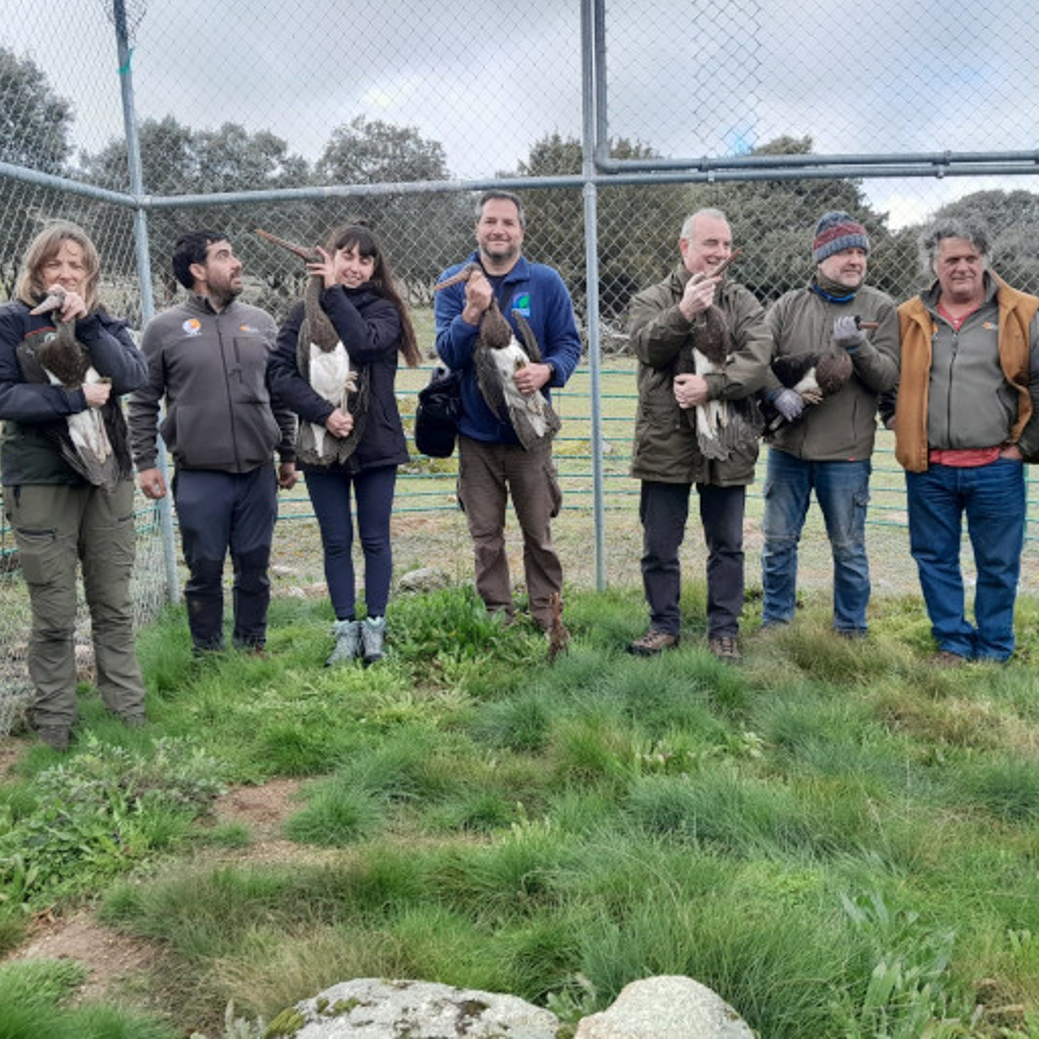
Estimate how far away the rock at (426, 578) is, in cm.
683.8
